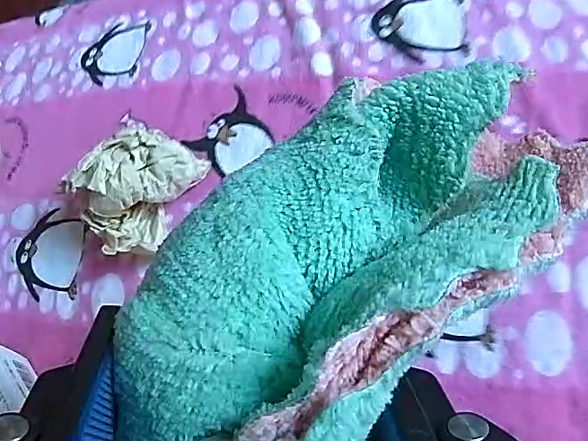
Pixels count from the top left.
**Hey, can you tell me if the crumpled brown paper at (132, 183) is narrower than 10 centimetres?**
yes

**Tell me whether the bunched green towel at (294, 264) has to head closer to the camera or farther from the camera to reach the crumpled brown paper at (132, 183).**
farther

**Against the bunched green towel at (294, 264), is the crumpled brown paper at (132, 183) positioned right or left in this shot?**
left

**Starting from the crumpled brown paper at (132, 183), which way in the image do you go to reach the bunched green towel at (294, 264): up or down?**
down

